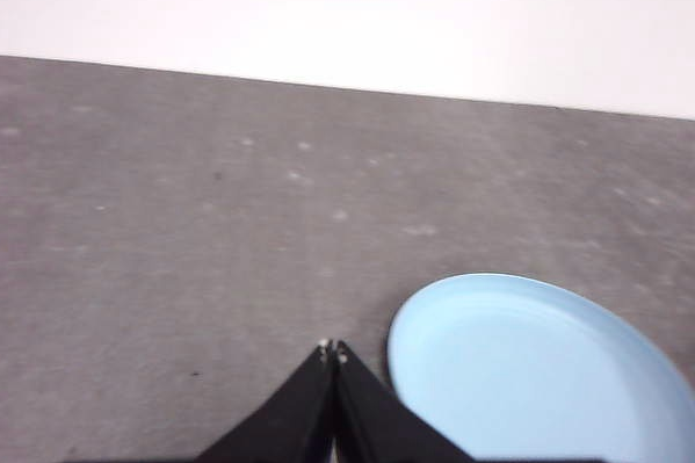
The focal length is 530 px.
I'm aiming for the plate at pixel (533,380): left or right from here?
Right

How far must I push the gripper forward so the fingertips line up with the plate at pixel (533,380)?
About 19.9 centimetres

